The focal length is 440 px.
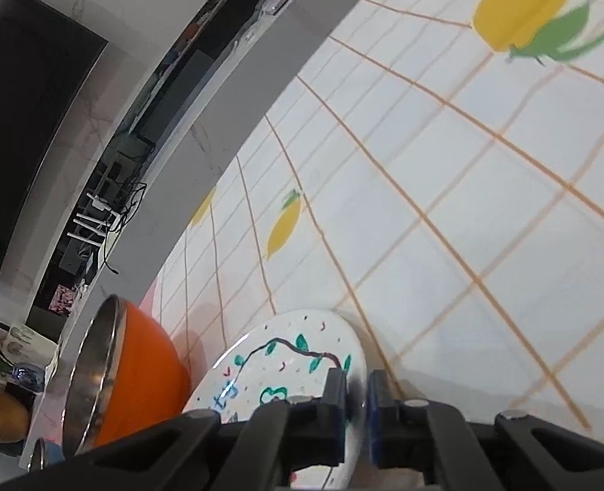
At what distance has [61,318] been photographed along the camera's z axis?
1.883 m

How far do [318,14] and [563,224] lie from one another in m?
1.273

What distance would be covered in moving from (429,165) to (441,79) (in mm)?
62

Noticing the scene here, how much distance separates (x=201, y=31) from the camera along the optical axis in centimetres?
145.7

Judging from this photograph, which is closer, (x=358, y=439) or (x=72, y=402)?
(x=358, y=439)

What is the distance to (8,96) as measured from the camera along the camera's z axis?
1.230 m

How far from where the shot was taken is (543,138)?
15.6 cm

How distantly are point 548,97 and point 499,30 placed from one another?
0.233 feet

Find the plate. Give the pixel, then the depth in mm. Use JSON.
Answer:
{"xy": [282, 376], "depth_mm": 188}

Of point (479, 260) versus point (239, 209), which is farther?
point (239, 209)

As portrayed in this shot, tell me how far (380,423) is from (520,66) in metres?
0.177

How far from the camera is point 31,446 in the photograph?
6.230 feet

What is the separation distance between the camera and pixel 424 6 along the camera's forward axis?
0.946 feet

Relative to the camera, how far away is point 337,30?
38.5 centimetres

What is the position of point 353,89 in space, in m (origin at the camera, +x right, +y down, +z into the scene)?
(0.035, -0.113, 0.309)

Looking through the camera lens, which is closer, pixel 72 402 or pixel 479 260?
pixel 479 260

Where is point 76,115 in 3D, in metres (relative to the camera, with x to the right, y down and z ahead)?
(-0.822, -0.474, 1.431)

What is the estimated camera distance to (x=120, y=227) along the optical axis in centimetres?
148.0
